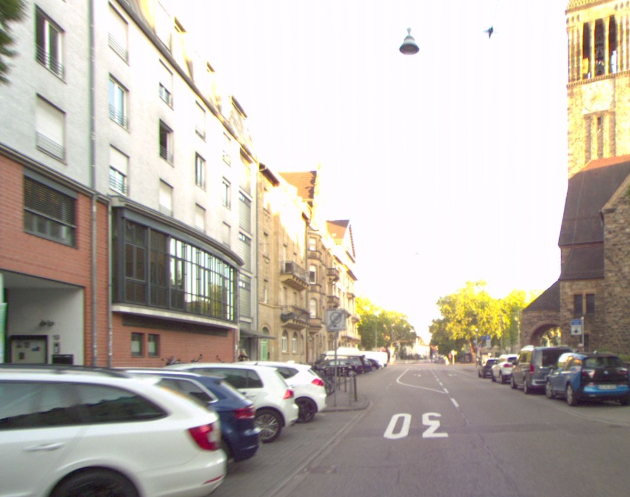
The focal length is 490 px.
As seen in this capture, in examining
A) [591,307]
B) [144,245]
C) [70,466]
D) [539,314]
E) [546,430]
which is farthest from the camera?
[539,314]

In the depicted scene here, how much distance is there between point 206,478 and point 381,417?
9.25 meters

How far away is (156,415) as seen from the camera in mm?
4673

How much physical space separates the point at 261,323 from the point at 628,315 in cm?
2542

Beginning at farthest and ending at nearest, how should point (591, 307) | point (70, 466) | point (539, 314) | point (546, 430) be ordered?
point (539, 314) → point (591, 307) → point (546, 430) → point (70, 466)

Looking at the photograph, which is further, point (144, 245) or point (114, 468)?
point (144, 245)

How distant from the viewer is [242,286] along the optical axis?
117 feet

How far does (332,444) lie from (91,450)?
5.94 meters

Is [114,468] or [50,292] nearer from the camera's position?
[114,468]

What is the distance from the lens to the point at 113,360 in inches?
822

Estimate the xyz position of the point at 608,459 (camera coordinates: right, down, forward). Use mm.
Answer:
(4408, 3090, 6275)

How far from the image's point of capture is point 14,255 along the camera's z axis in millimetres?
17175

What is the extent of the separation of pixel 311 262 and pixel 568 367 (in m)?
41.7

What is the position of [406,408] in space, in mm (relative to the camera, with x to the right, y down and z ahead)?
(2864, 4995, 14777)

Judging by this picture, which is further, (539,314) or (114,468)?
(539,314)

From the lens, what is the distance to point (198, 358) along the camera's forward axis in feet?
90.9

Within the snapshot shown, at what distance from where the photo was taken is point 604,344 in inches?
1163

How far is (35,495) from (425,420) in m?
9.59

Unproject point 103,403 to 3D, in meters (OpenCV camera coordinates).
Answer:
(-1.78, 1.38, 4.61)

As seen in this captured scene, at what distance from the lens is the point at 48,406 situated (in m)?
4.45

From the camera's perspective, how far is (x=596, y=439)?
7919 millimetres

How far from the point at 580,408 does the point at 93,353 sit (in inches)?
666

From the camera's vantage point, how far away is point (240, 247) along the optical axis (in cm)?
3525
